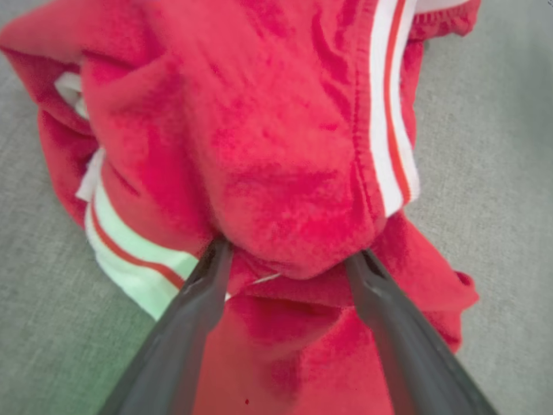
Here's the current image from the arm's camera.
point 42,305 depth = 12 centimetres
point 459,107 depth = 22 centimetres
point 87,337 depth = 12 centimetres
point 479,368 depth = 18 centimetres
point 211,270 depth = 9 centimetres
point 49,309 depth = 12 centimetres
